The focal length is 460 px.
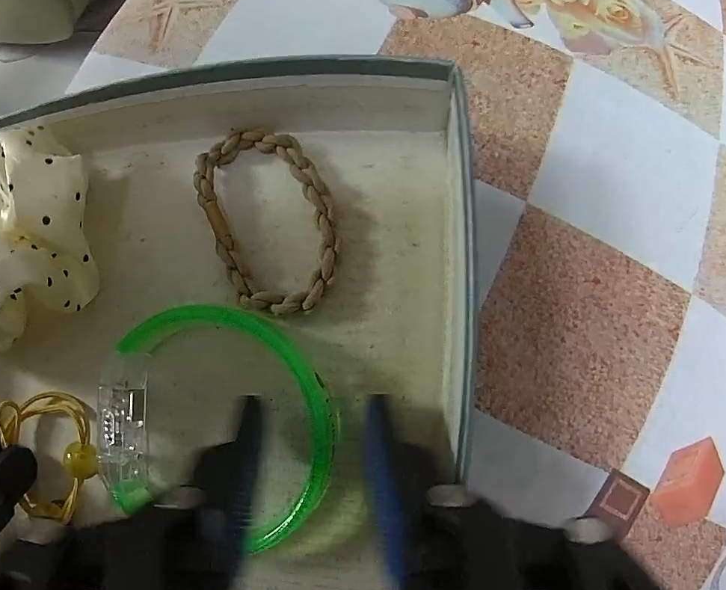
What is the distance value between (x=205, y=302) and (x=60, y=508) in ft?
0.33

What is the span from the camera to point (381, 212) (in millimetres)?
139

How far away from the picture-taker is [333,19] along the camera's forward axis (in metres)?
0.15

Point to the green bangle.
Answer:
(315, 405)

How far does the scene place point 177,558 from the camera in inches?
2.64

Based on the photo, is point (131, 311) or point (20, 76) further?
point (20, 76)

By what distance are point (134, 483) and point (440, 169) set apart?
14.3cm

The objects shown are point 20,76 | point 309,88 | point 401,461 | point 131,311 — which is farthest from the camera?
point 20,76

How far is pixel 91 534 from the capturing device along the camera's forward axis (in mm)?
69

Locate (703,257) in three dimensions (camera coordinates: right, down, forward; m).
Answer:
(0.119, -0.013, 0.128)

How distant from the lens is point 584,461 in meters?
0.12

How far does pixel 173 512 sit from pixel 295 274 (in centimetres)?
8.2

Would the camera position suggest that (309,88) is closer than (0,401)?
Yes

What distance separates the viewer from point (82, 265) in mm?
130

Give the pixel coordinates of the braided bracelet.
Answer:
(267, 226)

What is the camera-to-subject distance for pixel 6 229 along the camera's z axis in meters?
0.11

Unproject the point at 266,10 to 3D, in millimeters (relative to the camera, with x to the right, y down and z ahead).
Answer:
(-36, -115, 157)

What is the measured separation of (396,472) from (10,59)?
4.830 ft

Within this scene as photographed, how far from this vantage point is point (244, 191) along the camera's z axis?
0.14m
